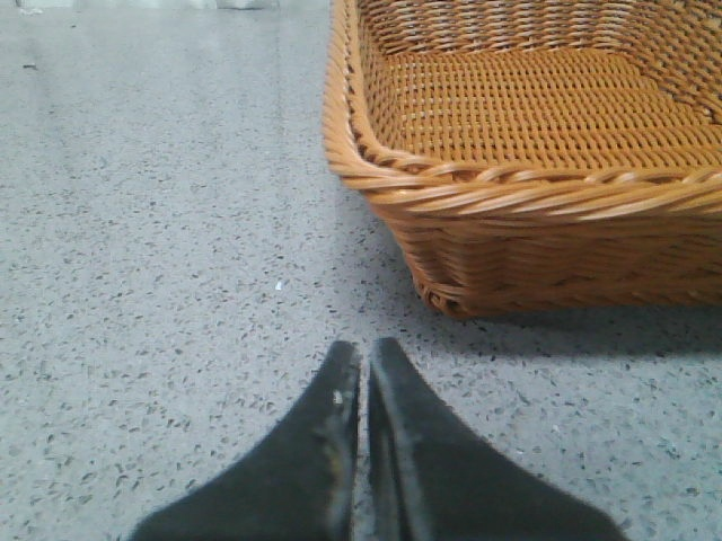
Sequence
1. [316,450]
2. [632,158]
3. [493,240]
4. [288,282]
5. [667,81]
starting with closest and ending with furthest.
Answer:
[316,450]
[493,240]
[288,282]
[632,158]
[667,81]

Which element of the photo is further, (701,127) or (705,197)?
(701,127)

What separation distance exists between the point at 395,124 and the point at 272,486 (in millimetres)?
253

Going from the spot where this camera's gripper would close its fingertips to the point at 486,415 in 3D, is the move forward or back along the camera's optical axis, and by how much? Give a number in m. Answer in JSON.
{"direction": "forward", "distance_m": 0.047}

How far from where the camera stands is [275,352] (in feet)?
0.605

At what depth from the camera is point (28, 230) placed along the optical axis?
244 millimetres

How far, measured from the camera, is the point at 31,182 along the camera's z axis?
0.281 metres

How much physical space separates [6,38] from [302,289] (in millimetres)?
455

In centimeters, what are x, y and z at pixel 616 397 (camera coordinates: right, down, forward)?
(7.7, 4.5, 16.9)

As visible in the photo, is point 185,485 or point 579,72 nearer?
point 185,485

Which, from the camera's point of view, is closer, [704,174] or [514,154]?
[704,174]

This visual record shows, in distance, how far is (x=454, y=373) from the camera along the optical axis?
0.578 ft

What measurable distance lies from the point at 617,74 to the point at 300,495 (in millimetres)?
386

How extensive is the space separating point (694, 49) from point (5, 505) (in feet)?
1.305

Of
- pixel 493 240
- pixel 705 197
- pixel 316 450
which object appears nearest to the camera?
pixel 316 450

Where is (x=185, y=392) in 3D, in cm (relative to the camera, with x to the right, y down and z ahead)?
(-5.4, 4.4, 17.1)

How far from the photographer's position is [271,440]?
73 mm

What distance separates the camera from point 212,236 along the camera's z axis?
241mm

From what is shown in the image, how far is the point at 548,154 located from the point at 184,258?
7.16 inches

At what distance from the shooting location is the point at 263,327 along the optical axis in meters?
0.194

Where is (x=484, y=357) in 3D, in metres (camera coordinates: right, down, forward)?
(0.040, 0.036, 0.182)

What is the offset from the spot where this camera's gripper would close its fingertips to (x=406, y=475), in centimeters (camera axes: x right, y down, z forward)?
(0.6, -0.7, -5.2)

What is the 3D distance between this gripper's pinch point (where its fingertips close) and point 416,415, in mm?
38

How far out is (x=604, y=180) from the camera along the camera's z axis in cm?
14.2

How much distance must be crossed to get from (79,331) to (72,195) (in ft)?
0.337

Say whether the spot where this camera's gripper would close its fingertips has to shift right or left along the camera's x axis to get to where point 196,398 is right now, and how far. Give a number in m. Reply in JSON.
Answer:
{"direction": "left", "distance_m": 0.049}

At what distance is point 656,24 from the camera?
15.04 inches
